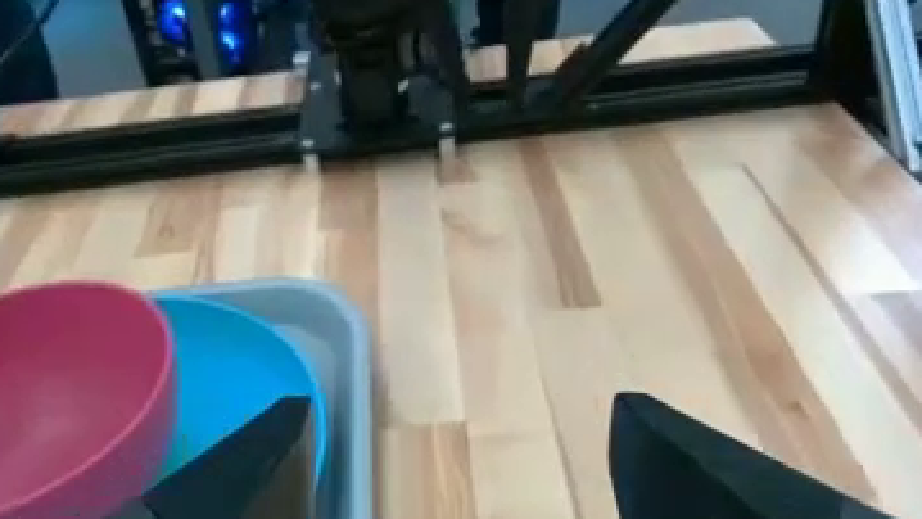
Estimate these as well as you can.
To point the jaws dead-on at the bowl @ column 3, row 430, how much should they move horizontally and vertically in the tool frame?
205 mm to the left / 152 mm down
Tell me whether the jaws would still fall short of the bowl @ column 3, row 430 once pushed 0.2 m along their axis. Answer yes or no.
yes
